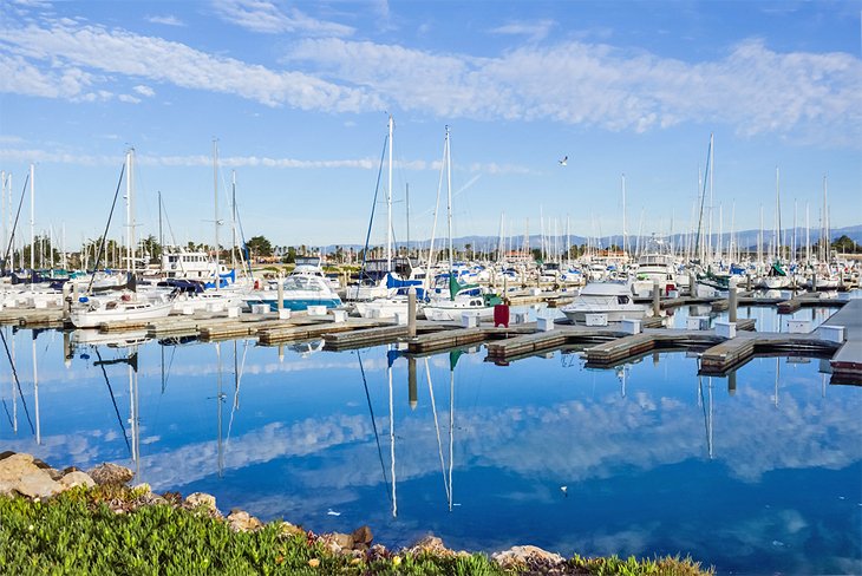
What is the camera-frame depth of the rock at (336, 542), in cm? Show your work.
Opposite edges: (321, 540), (352, 544)
Real size across the view ≈ 36.8 cm
Size in the image = √((352 - 321)² + (544 - 540)²) = 31 px
Focal length ≈ 730 px
Depth = focal length · real size / size in the image = 730 · 36.8 / 31 = 866.6 cm
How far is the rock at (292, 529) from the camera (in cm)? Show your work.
Opposite edges: (280, 528), (304, 531)
Real size across the view ≈ 27.4 cm
Size in the image = √((304 - 280)² + (531 - 528)²) = 24 px
Depth = focal length · real size / size in the image = 730 · 27.4 / 24 = 833.4 cm
